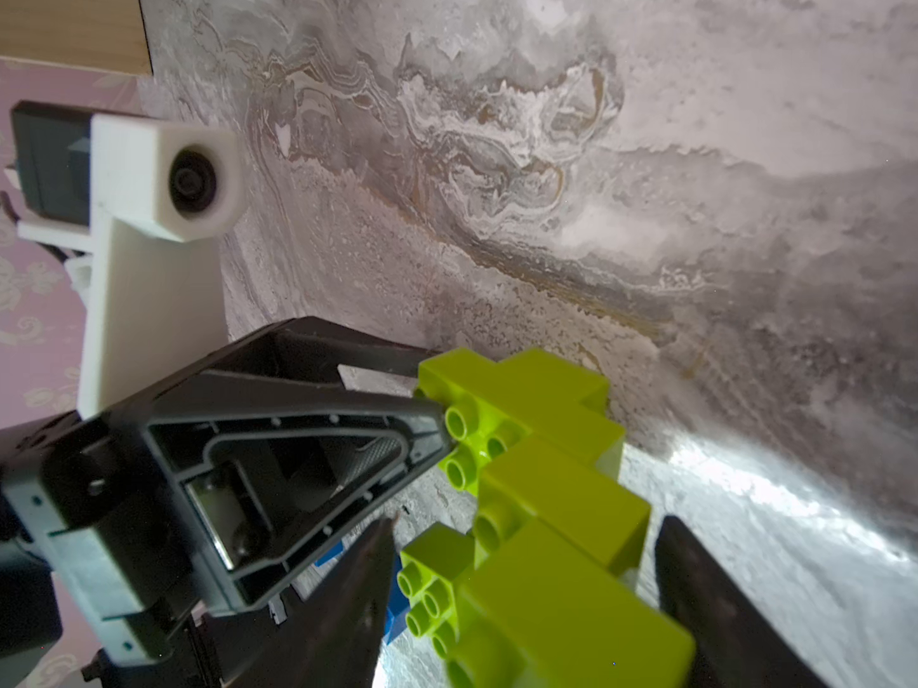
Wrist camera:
Right now, the green brick @ (515, 398) is 3.5 cm from the gripper tips.
The straight-line distance between the gripper tips and the lime-green lego @ (532, 485) is 1.4 cm.
